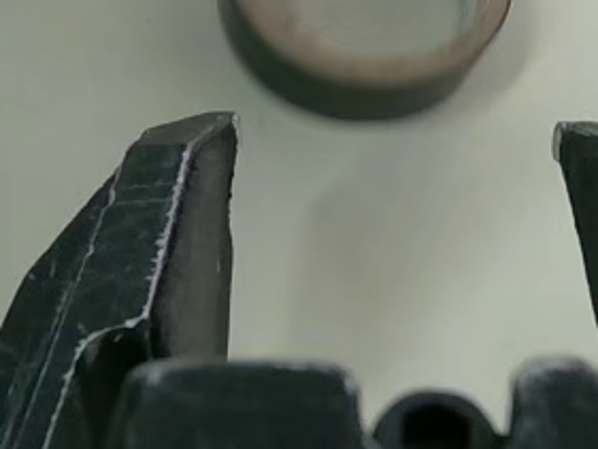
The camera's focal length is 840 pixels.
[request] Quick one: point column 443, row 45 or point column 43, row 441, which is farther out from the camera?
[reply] Point column 443, row 45 is further.
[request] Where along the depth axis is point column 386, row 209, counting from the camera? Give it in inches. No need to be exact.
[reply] Looks like 6 inches.
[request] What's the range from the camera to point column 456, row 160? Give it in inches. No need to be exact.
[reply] Approximately 6 inches.
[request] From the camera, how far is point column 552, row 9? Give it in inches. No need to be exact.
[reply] That's 6 inches.
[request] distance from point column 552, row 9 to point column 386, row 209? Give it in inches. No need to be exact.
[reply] 2 inches
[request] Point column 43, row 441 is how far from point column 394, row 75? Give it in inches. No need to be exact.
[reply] I get 4 inches.
